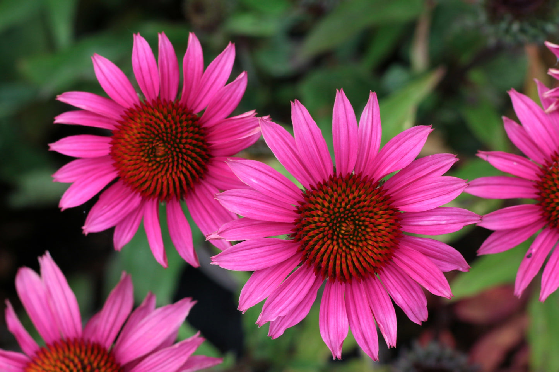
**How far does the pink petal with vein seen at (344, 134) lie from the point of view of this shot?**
0.196 metres

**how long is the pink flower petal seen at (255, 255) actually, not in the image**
0.026 metres

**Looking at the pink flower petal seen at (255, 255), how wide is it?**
0.010 metres

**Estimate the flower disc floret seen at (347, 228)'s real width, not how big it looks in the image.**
0.034 metres

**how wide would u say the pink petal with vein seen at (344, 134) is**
0.008 metres

